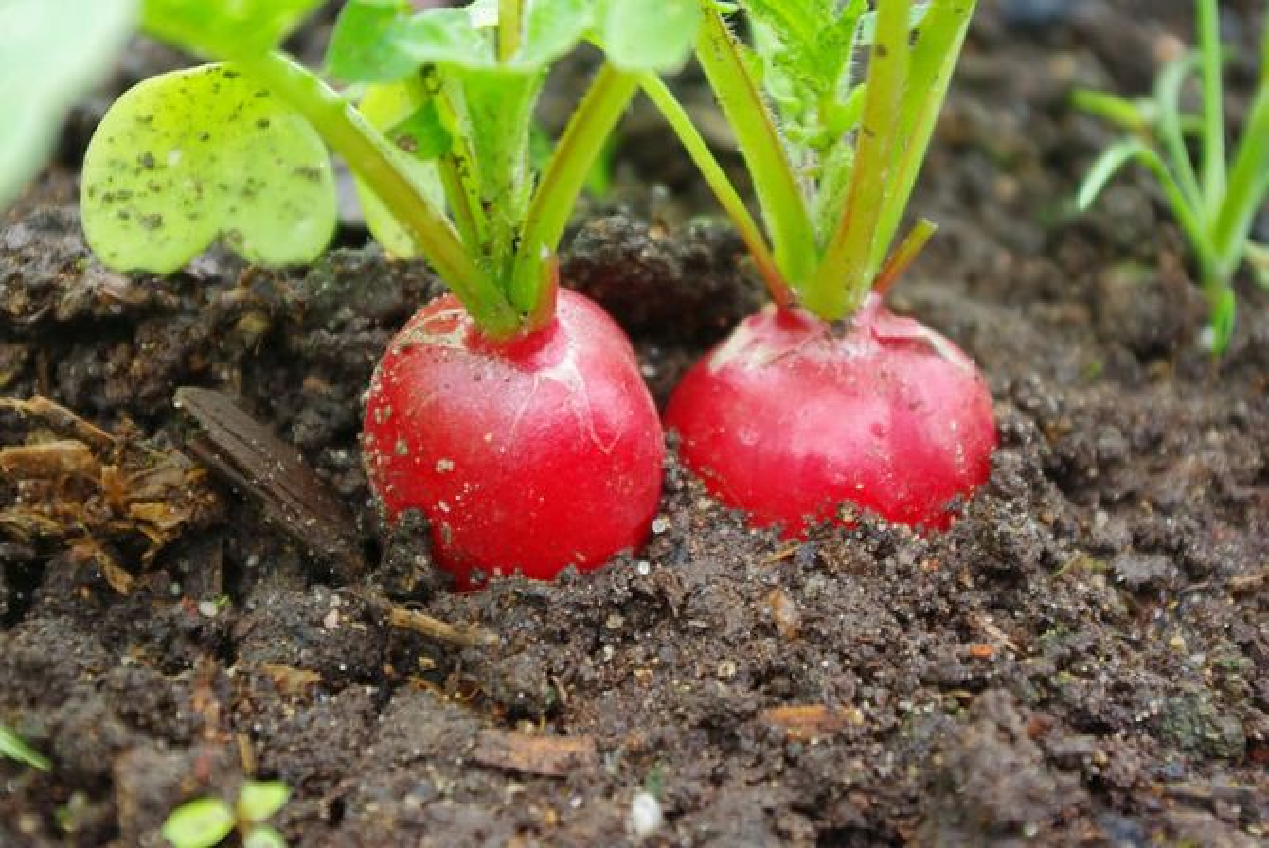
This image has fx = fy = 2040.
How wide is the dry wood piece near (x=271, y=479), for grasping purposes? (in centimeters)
0.6
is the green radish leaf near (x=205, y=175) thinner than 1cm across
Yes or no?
No
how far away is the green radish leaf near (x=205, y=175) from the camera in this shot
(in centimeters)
18.7
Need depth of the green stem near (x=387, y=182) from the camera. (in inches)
6.8
